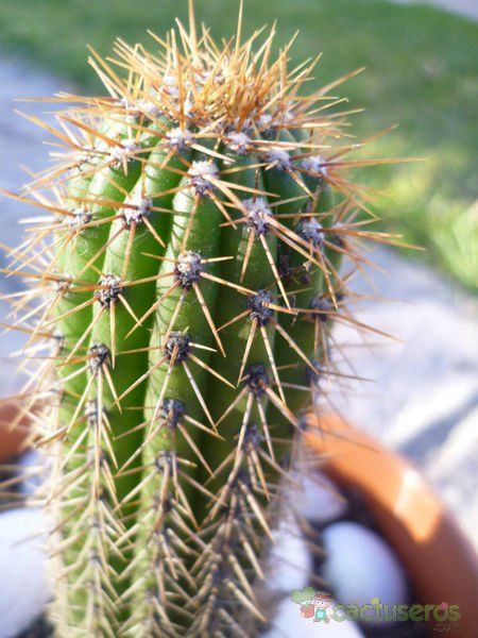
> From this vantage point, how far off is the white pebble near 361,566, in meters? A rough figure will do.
Somewhere near 0.37 m.
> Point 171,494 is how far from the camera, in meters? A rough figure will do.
Roughly 0.29 m from the viewpoint.
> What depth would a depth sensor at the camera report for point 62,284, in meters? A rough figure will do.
0.28 m from the camera.
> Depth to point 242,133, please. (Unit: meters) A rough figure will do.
Close to 0.28 m.
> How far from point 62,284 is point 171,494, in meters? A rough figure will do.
Approximately 0.06 m.
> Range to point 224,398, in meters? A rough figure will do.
The camera is 0.28 m from point 224,398.
